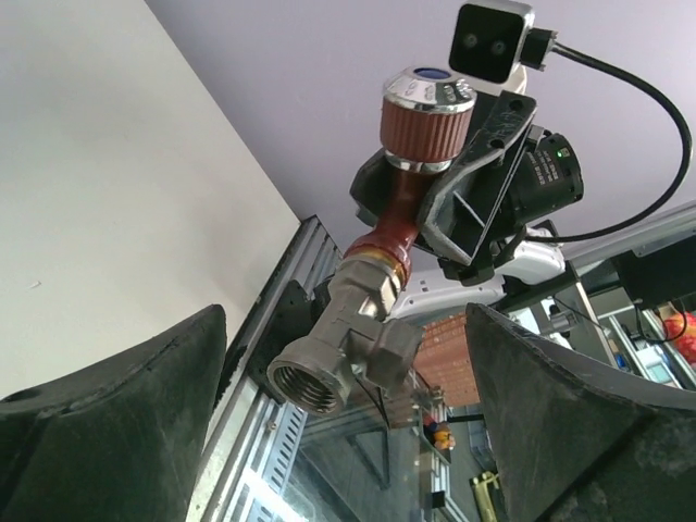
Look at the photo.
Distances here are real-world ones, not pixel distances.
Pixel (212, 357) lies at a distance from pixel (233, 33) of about 70.2 centimetres.
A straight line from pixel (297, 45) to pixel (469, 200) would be 56.9 centimetres long.
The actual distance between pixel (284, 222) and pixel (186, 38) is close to 34.5 centimetres.
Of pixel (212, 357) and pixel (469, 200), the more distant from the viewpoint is pixel (469, 200).
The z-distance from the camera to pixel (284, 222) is 73.3 centimetres.
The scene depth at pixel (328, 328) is 13.6 centimetres.
